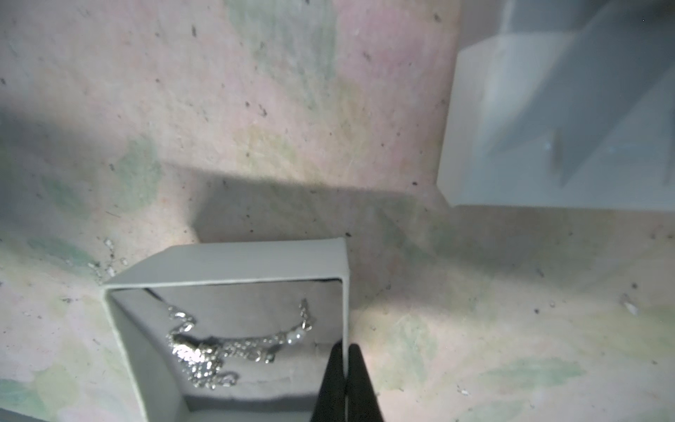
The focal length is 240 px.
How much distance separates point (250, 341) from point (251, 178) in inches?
2.64

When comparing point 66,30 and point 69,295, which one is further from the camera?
point 69,295

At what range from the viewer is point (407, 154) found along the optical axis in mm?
83

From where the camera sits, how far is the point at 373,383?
12.8 cm

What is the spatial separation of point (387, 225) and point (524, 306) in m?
0.07

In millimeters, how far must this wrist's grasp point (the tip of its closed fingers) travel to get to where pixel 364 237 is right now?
44

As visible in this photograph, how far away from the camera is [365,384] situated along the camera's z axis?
0.07 metres

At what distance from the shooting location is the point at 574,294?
0.10 metres

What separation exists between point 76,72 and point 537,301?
194 mm

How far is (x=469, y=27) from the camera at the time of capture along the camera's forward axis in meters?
0.07

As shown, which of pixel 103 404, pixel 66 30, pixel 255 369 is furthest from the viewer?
pixel 103 404

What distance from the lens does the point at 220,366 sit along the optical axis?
11.0 cm

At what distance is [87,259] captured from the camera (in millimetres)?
117

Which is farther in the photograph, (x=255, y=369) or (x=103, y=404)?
(x=103, y=404)

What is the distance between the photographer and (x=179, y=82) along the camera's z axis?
81 mm

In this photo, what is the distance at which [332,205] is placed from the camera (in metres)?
0.09

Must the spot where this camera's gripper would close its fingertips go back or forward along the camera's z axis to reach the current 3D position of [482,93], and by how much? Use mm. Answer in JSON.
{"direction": "back", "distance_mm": 38}

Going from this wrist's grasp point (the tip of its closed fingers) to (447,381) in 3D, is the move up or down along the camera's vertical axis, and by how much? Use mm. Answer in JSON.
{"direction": "down", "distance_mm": 28}

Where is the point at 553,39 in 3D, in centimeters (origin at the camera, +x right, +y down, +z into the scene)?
(4.6, -3.6, 5.1)

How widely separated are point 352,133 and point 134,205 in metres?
0.10

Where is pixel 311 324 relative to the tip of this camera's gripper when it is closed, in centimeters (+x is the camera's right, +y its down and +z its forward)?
(-1.3, -0.8, 0.7)

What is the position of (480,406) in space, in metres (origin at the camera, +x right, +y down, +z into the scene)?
(0.075, 0.094, 0.127)

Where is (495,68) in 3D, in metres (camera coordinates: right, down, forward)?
(0.036, -0.032, 0.055)

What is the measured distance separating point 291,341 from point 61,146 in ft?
0.39

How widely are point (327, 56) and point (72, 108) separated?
0.10 meters

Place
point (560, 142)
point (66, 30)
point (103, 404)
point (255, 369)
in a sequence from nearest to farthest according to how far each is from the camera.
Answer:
point (560, 142) < point (66, 30) < point (255, 369) < point (103, 404)

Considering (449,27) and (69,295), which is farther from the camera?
(69,295)
